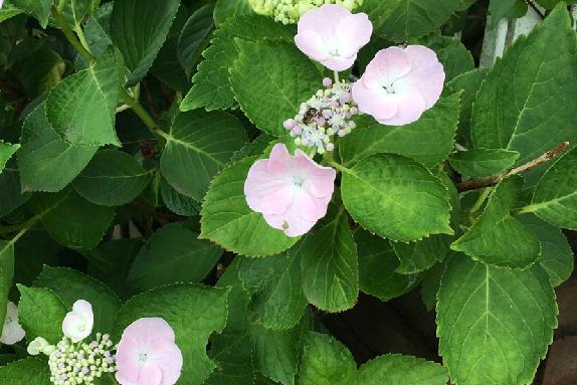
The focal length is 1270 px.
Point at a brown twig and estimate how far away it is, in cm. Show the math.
Position in the image: (512, 170)
Edge pixels: (457, 191), (568, 146)
Size in pixels = √((568 - 457)² + (191 - 146)²) = 120 px
True size ≈ 9.0 cm
Depth = focal length · true size / size in pixels = 1270 · 9.0 / 120 = 95.2 cm
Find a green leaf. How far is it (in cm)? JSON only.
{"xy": [494, 332], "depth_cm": 94.8}
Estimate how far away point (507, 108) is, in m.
0.982
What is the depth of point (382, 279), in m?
1.033
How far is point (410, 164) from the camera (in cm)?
87.7
